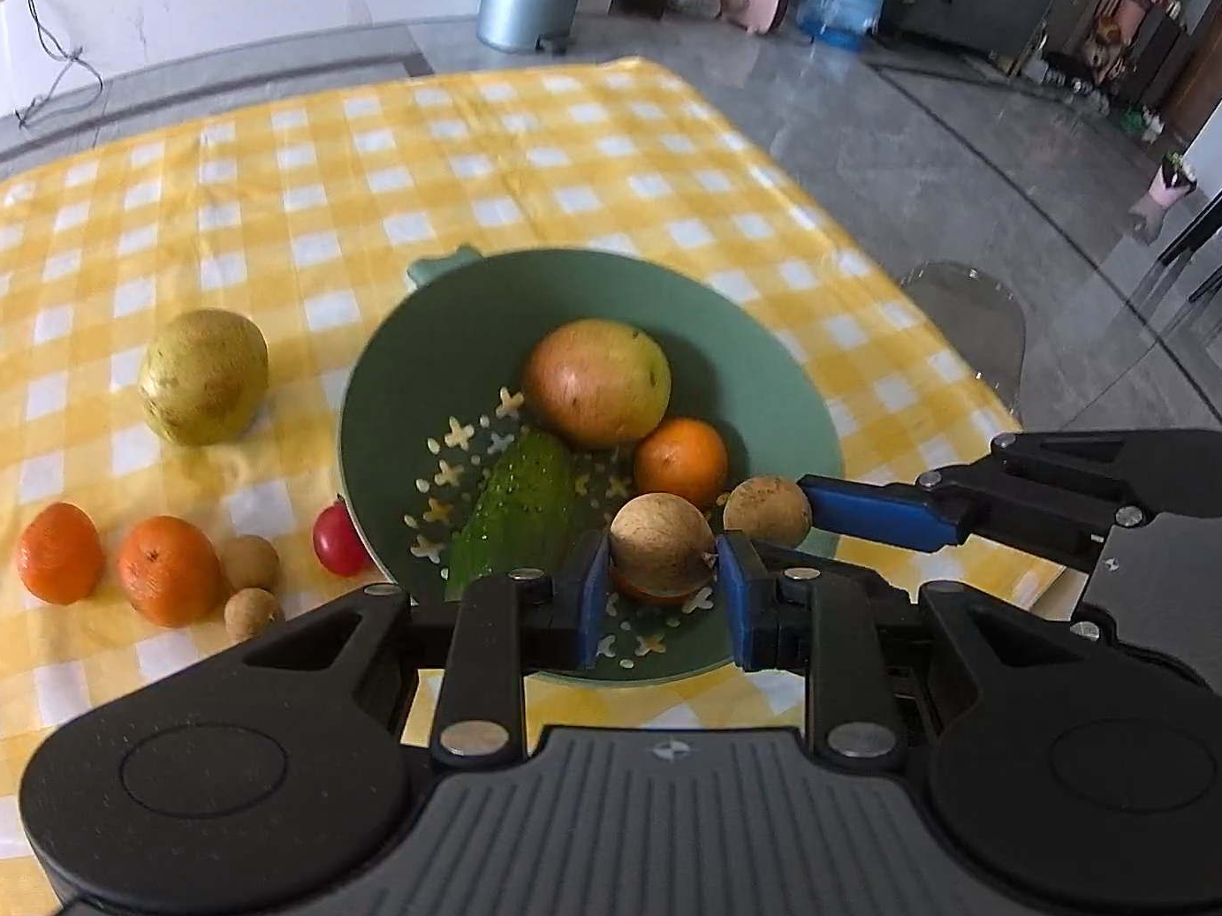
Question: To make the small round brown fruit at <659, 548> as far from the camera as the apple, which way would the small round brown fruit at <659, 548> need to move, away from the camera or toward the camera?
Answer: Away from the camera

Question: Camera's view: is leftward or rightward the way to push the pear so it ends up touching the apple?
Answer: Rightward

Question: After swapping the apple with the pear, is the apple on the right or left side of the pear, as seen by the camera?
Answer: Left

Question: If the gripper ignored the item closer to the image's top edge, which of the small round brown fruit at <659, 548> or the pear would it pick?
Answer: The small round brown fruit

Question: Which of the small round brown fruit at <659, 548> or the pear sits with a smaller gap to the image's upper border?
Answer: The pear

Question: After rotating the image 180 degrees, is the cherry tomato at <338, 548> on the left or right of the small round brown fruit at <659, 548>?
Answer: Right

